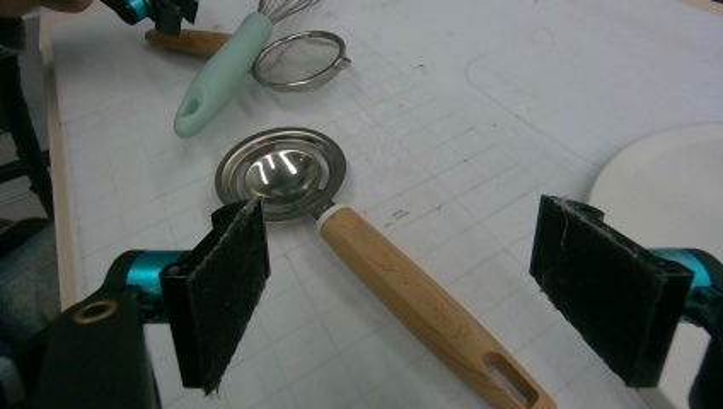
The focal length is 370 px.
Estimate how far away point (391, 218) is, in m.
0.201
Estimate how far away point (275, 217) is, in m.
0.191
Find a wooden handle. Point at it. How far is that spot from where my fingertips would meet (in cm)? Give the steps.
Where the fingertips would meet: pixel (391, 225), depth ≈ 11.2 cm
Wooden handle: pixel (418, 300), depth ≈ 15.3 cm
Forward = object depth - fingertip depth = 15.3 - 11.2 = 4.1 cm
Right of the fingertips ≈ 1.4 cm
Down from the fingertips ≈ 3.3 cm
Total distance = √(forward² + right² + down²) = √(4.1² + 1.4² + 3.3²) = 5.4 cm
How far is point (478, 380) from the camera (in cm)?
13.7
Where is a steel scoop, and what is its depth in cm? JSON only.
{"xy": [285, 166], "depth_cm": 21.8}
